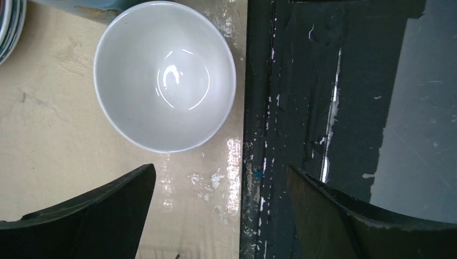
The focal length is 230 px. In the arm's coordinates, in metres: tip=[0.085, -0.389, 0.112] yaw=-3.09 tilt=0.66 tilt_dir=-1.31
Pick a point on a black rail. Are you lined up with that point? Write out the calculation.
Black rail: at (302, 81)
Spot straight below the gripper: (239, 135)
Gap right in the picture ≈ 0.061 m
Gap up in the picture ≈ 0.056 m
Picture right, in the arm's axes = (cos(yaw), sin(yaw)) = (cos(-3.09), sin(-3.09)) = (-0.999, -0.052)
Picture up, in the arm's axes = (-sin(yaw), cos(yaw)) = (0.052, -0.999)
Move = gap right × picture right + gap up × picture up = 0.061 × (-0.999, -0.052) + 0.056 × (0.052, -0.999) = (-0.058, -0.059) m
Target = tip + move = (0.085, -0.389) + (-0.058, -0.059) = (0.027, -0.448) m
Length of the move = √((-0.058)² + (-0.059)²) = 0.083 m
Lined up (within 0.02 m)? 0.083 ≥ 0.02, so no
